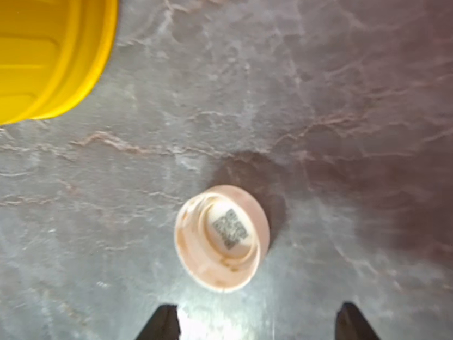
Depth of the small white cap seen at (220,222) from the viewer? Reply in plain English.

In camera coordinates, the small white cap seen at (220,222) has a depth of 136 mm.

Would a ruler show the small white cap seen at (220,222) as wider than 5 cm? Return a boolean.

False

